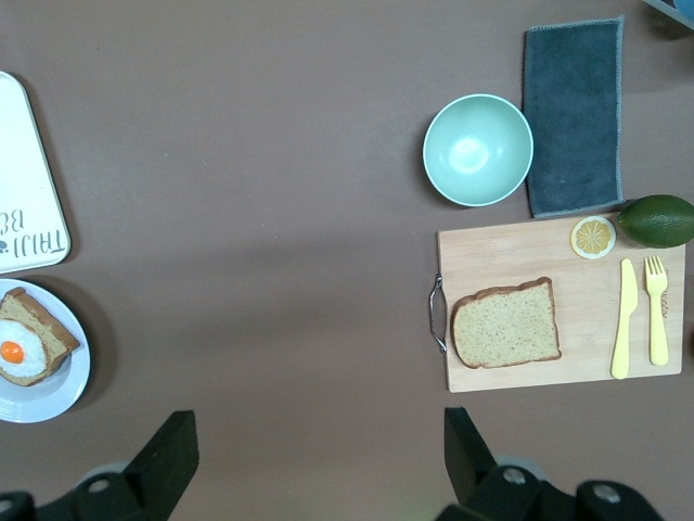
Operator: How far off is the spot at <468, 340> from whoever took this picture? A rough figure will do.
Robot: Around 59 cm
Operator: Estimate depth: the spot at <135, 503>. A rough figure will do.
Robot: Around 10 cm
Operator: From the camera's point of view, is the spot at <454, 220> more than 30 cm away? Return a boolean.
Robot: True
